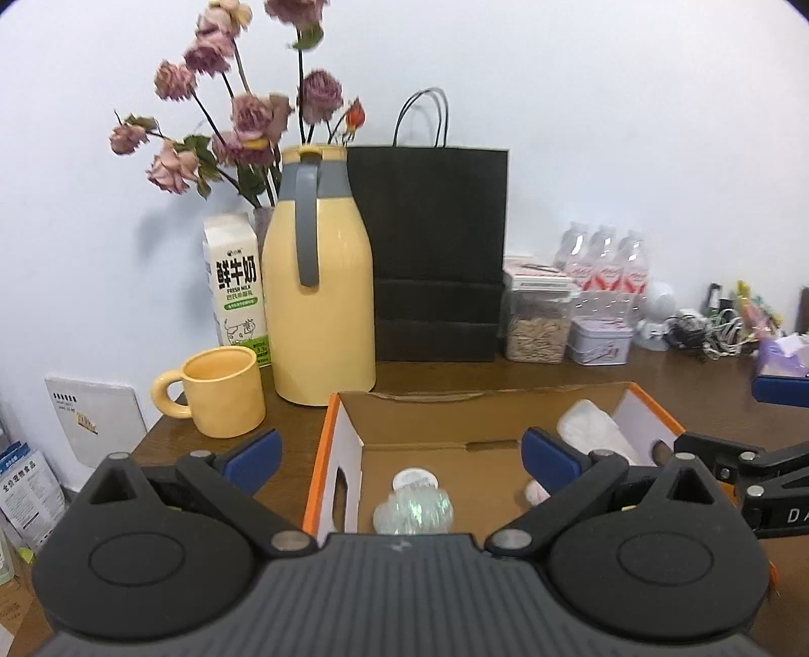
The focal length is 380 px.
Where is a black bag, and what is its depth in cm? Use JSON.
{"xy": [431, 206], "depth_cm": 52.6}
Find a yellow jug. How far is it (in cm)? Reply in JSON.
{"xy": [316, 256], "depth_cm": 37.3}
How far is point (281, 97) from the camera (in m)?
0.387
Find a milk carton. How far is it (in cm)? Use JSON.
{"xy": [228, 245], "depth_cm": 47.9}
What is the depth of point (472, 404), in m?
0.376
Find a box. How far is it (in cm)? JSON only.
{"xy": [461, 436], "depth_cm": 39.1}
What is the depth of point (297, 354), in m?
0.442
